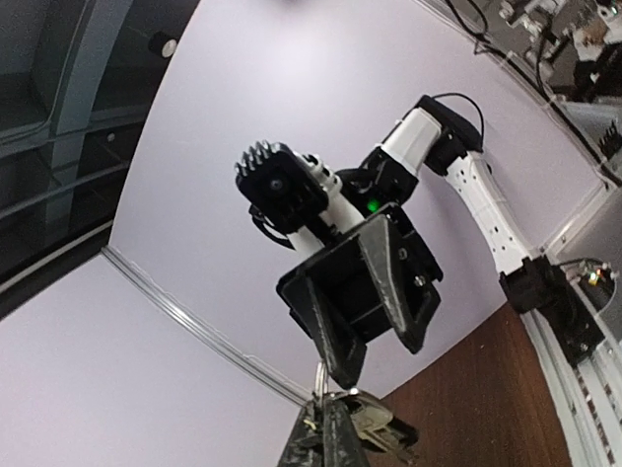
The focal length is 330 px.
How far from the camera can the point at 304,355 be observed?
89.8cm

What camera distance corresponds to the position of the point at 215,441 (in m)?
0.730

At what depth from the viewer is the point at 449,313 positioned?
0.683m

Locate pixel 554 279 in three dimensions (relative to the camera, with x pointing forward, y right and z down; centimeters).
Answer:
(37.0, 33.6, 6.2)

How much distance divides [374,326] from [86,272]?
987mm

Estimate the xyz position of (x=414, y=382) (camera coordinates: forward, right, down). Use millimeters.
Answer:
(725, 251, 362)

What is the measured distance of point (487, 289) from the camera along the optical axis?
0.635 m

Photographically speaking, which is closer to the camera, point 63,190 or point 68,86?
point 68,86

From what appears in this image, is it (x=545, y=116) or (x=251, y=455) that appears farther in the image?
(x=251, y=455)

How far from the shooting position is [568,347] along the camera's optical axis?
0.379m

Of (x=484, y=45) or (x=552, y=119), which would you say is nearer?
(x=484, y=45)

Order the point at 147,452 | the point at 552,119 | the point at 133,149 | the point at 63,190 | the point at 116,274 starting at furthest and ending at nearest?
the point at 133,149 → the point at 63,190 → the point at 116,274 → the point at 147,452 → the point at 552,119

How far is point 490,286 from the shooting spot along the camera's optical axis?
63.1 cm

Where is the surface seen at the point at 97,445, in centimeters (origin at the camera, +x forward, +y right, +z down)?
(54.9, -50.1, 48.3)

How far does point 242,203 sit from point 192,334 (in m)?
0.471

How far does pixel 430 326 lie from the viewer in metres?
0.707

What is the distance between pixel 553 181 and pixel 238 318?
2.830 feet

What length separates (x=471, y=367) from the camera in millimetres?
578

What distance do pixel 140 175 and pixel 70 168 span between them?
209.7cm

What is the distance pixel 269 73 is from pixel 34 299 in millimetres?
849

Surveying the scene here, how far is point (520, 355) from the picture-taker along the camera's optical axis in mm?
475

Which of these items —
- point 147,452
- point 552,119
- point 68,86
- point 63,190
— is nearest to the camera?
point 552,119

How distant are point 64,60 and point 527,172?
8.566ft
